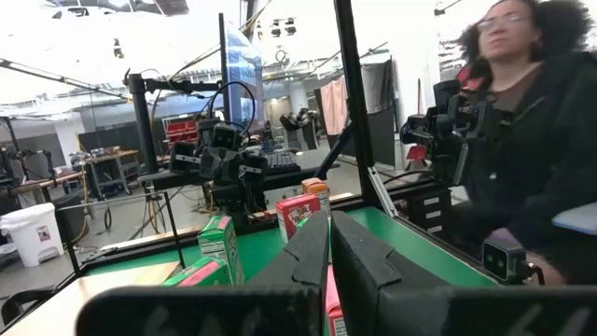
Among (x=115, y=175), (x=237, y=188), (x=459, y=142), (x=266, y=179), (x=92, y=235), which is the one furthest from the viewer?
(x=115, y=175)

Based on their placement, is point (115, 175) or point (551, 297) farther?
point (115, 175)

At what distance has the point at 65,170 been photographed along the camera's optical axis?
15.019 ft

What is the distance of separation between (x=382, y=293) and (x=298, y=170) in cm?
115.0

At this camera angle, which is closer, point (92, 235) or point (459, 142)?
point (459, 142)

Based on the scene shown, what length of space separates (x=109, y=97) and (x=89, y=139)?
725 mm

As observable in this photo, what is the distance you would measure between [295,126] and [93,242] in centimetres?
290.7

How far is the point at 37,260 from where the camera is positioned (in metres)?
3.27

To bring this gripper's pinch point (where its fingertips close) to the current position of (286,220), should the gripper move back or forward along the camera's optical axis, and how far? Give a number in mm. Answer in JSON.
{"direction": "forward", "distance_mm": 425}

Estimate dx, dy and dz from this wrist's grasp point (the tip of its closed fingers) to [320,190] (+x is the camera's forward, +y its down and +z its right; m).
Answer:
(0.531, 0.023, 0.031)

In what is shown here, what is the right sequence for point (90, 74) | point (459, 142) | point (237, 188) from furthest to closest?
point (90, 74) → point (459, 142) → point (237, 188)

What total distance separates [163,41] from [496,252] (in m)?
4.79

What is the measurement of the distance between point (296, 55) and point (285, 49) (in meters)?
0.18

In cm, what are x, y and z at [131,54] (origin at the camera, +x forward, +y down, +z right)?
(419.6, -162.7, -238.2)

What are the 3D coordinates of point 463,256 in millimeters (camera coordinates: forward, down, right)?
(484, 138, 261)

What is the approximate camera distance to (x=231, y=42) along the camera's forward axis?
107.6 cm

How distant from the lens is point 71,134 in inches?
179.57

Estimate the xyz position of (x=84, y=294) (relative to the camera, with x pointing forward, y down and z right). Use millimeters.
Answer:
(491, 203, -356)

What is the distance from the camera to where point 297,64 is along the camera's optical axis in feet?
15.12

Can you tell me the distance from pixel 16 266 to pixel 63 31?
9.709ft

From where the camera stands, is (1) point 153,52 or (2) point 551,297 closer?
(2) point 551,297

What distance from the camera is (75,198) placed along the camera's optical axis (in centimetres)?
410.7

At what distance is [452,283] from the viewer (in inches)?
16.74

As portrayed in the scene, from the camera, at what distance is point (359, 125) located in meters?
0.79

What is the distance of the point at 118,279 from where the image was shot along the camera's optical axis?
0.52 meters

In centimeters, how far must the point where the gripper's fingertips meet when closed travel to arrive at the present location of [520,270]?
40.5

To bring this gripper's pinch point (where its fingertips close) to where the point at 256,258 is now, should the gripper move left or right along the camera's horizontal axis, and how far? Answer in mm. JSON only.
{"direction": "left", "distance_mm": 101}
